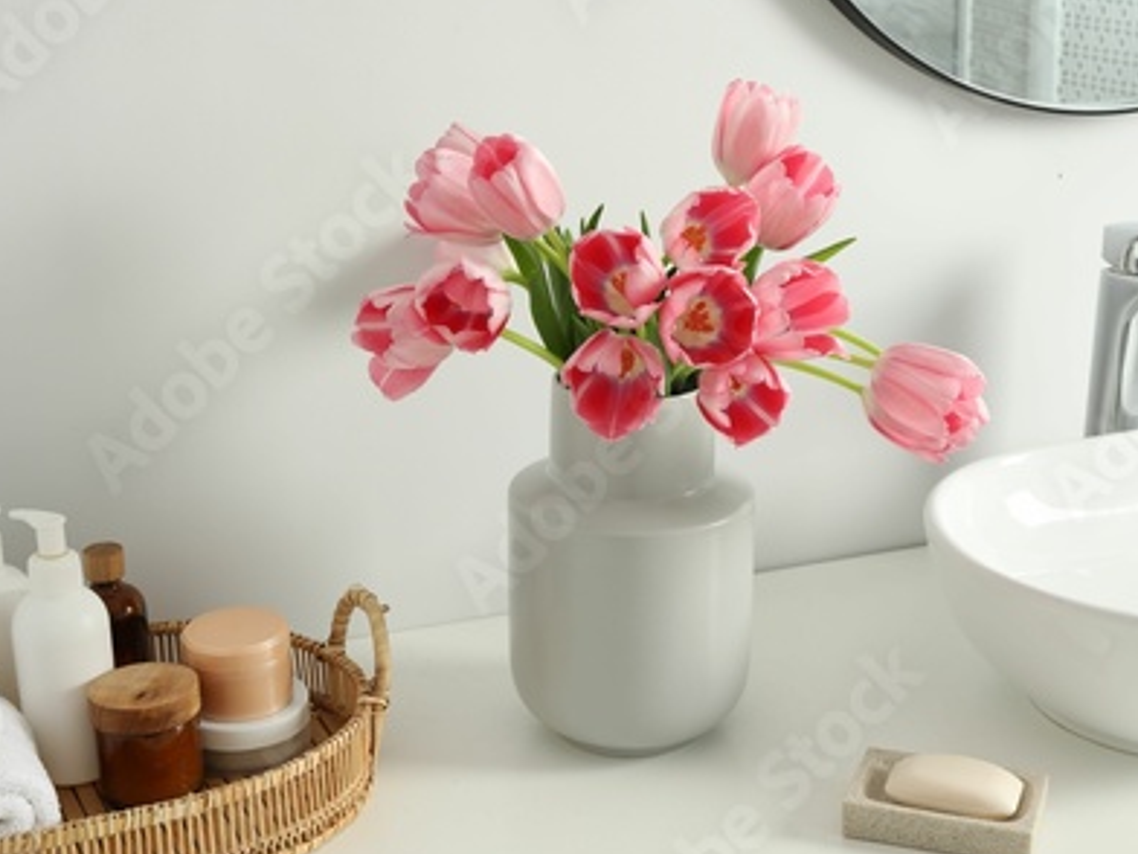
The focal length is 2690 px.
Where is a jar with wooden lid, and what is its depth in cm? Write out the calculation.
Pixel: (146, 733)
Edge pixels: (146, 663), (146, 803)
Size in the image = 803 - 663 = 140 px
Physical size: about 7.7 cm
Distance from the camera = focal length * physical size / size in the image = 2690 * 7.7 / 140 = 147.9 cm
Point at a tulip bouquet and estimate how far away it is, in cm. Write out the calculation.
Pixel: (660, 291)
Edge pixels: (410, 228), (979, 373)
Size in the image = sqrt((979 - 410)^2 + (373 - 228)^2) = 587 px
Physical size: about 32.4 cm
Distance from the camera = focal length * physical size / size in the image = 2690 * 32.4 / 587 = 148.5 cm
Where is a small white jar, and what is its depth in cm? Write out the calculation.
Pixel: (256, 739)
Edge pixels: (204, 759), (309, 718)
Size in the image = sqrt((309 - 204)^2 + (759 - 718)^2) = 113 px
Physical size: about 6.4 cm
Distance from the camera = focal length * physical size / size in the image = 2690 * 6.4 / 113 = 152.4 cm
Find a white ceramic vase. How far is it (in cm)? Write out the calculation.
Pixel: (631, 582)
Edge pixels: (628, 437), (631, 753)
Size in the image = sqrt((631 - 628)^2 + (753 - 437)^2) = 316 px
Physical size: about 18.5 cm
Distance from the camera = focal length * physical size / size in the image = 2690 * 18.5 / 316 = 157.5 cm
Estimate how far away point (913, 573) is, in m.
1.883
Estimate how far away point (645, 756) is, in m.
1.605
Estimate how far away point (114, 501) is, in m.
1.665
